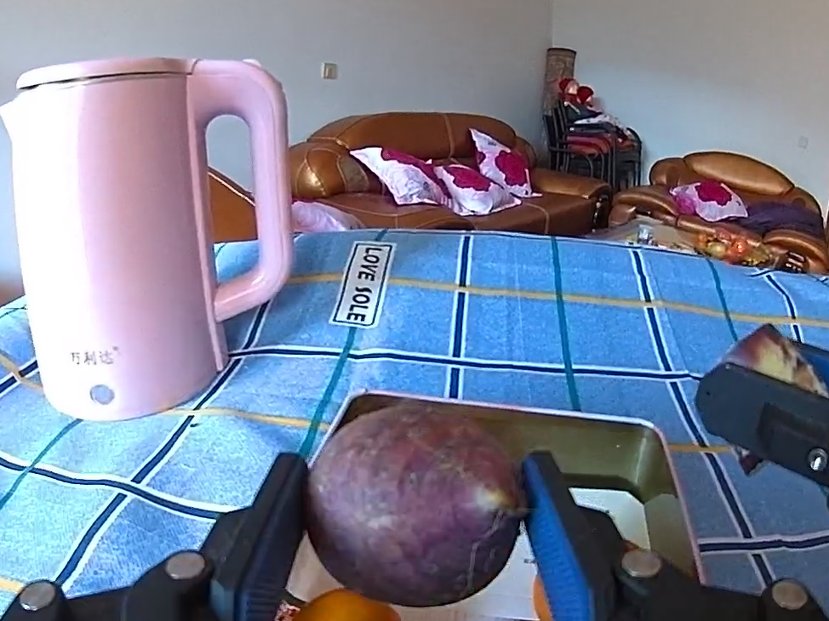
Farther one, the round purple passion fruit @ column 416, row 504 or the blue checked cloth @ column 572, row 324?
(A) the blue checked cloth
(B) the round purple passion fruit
(A)

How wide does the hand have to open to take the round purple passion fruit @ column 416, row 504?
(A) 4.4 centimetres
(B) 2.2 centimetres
(A)

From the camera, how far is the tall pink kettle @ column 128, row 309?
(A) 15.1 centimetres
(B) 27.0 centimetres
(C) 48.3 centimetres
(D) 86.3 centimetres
(B)

